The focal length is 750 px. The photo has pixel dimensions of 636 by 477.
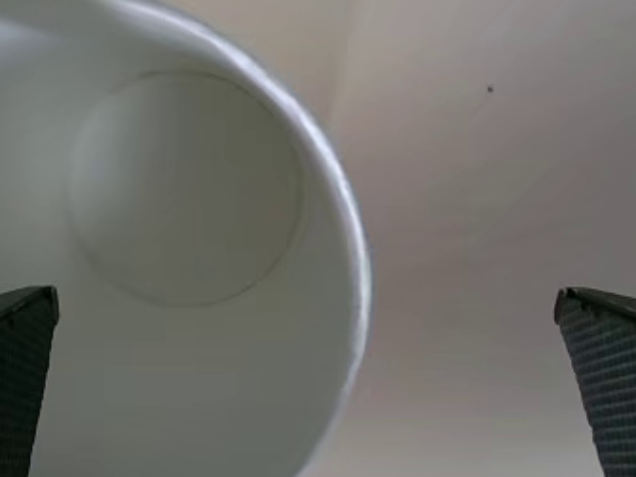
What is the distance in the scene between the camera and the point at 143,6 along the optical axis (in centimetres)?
9.6

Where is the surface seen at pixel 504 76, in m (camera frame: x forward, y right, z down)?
(0.177, 0.042, -0.037)

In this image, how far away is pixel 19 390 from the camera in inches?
3.31

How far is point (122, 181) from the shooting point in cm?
16.5

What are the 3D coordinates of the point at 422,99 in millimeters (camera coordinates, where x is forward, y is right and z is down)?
(178, 24, -32)

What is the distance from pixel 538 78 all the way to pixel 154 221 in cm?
9.3

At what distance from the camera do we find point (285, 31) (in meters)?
0.173

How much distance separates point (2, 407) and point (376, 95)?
0.122 m

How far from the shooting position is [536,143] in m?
0.181

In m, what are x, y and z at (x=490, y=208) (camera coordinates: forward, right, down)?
(0.184, 0.040, -0.007)

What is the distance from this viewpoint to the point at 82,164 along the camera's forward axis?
0.163 meters

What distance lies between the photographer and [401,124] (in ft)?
0.588

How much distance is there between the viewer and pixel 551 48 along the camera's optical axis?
0.578 ft

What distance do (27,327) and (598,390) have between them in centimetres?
7.2

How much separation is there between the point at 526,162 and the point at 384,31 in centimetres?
4.5

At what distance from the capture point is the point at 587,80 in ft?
0.585
